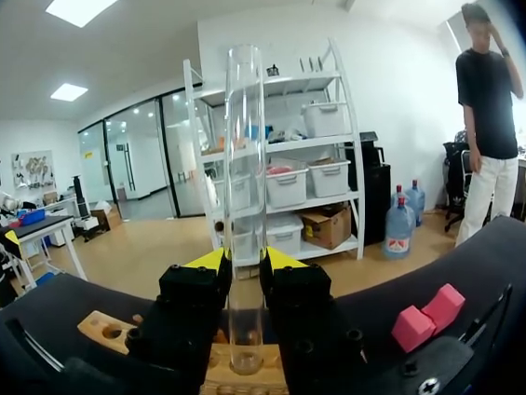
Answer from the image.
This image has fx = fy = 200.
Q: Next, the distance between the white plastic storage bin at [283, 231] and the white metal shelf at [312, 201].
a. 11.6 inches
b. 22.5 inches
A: a
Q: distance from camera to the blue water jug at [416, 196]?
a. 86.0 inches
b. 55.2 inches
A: b
